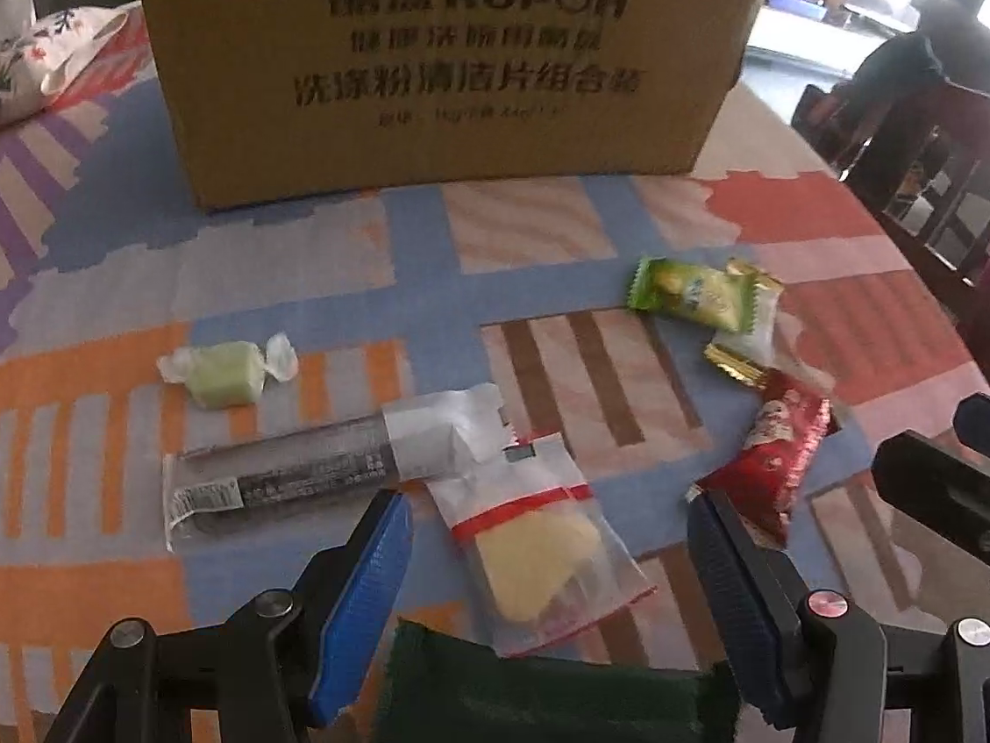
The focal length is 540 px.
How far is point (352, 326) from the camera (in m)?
0.170
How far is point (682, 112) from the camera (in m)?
0.209
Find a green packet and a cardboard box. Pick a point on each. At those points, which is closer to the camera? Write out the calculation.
Green packet: at (715, 297), depth ~ 18.4 cm
Cardboard box: at (369, 8), depth ~ 13.9 cm
Comparison: 13.9 < 18.4
Answer: cardboard box
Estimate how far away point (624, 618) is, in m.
0.132
